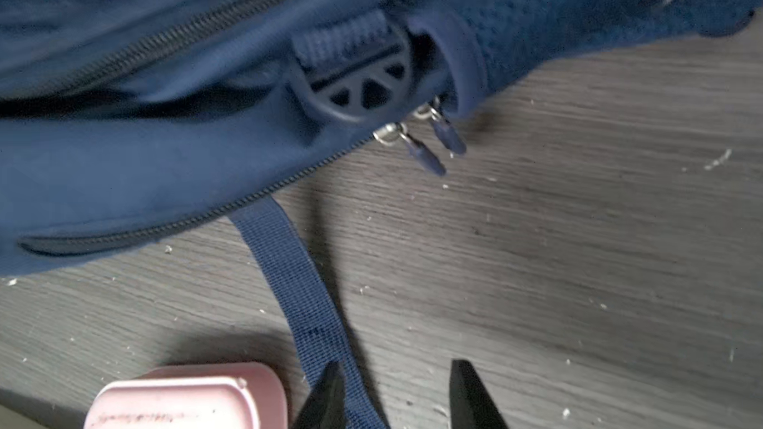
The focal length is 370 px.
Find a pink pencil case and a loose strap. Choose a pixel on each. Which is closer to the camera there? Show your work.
Pink pencil case: at (178, 424), depth ~ 15.3 cm
Loose strap: at (305, 290), depth ~ 17.8 cm
Depths: 15.3 < 17.8
Closer to the camera: pink pencil case
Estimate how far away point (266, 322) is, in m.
0.186
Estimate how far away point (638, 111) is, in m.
0.161
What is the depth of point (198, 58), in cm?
9.5
